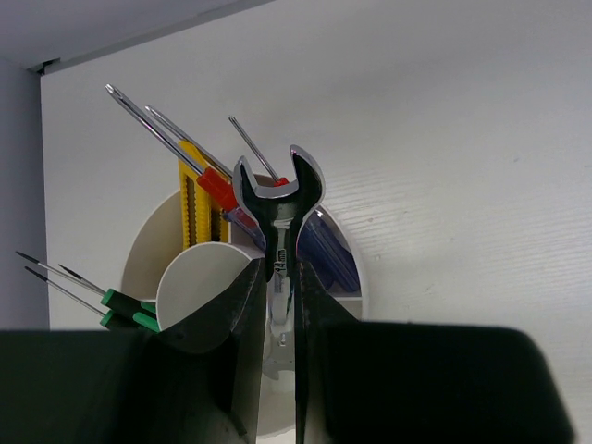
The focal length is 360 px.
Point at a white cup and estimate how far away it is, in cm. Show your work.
Location: (202, 272)
Endpoints: (156, 305), (239, 245)
Apparent span = √((239 − 156)² + (305 − 245)²) = 102 px
Actual span ≈ 5.2 cm
Distance from the camera = focal length × actual span / apparent span = 360 × 5.2 / 102 = 18.4 cm
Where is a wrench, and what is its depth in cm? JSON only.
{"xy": [280, 208], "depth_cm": 11.9}
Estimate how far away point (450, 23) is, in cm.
28.2
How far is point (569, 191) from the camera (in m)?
0.247
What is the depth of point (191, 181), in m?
0.198
